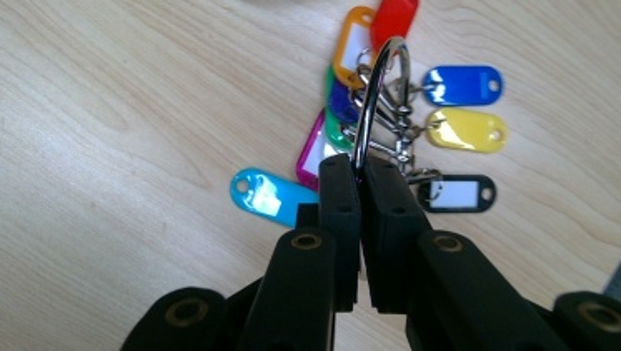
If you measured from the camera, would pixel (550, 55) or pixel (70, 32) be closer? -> Pixel (70, 32)
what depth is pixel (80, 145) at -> Approx. 0.179m
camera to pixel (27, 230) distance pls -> Approx. 0.178m
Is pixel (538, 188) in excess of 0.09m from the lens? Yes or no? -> Yes
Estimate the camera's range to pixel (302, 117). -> Approx. 0.189m
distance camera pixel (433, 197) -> Approx. 0.194m
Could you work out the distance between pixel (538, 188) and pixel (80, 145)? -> Approx. 0.248m
